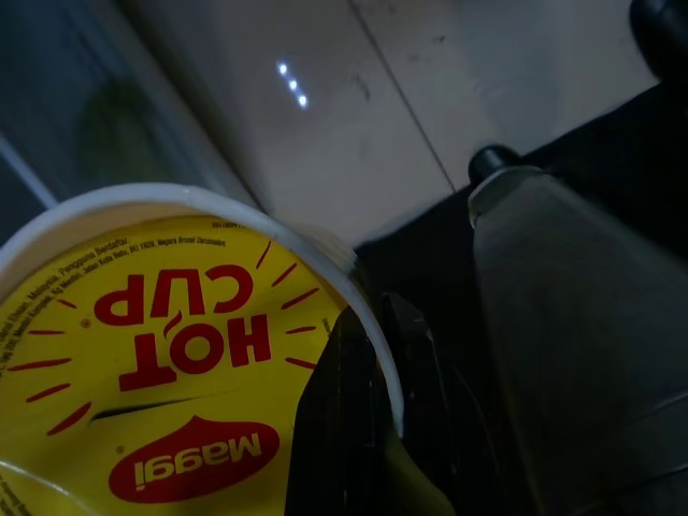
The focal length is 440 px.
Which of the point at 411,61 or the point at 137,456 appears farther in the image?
the point at 411,61

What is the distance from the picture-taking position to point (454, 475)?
64mm

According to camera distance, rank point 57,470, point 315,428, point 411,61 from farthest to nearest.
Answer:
1. point 411,61
2. point 57,470
3. point 315,428

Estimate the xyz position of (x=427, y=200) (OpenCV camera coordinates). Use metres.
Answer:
(0.109, -0.079, 0.613)

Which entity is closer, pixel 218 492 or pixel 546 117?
pixel 218 492

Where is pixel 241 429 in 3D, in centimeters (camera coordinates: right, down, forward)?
(-2.5, 4.0, 10.4)

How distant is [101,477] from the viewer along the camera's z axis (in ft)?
0.325

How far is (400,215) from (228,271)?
0.539 meters

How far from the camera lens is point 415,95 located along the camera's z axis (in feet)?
1.865

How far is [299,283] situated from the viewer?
10.1cm

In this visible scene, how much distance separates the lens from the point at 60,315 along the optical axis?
9.4 cm

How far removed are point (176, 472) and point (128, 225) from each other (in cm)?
5.8

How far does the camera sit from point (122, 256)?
93mm

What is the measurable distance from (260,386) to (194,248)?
3.6 cm

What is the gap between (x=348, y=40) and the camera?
0.549 m

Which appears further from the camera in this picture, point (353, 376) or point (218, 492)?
point (218, 492)

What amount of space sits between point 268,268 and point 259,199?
55.5 centimetres

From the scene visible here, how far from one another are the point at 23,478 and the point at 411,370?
0.289 ft

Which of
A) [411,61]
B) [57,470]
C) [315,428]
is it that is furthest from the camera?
[411,61]

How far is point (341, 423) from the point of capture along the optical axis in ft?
0.228

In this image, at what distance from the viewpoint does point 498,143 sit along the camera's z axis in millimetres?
575

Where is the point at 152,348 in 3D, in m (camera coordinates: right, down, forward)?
(-0.044, 0.021, 0.100)
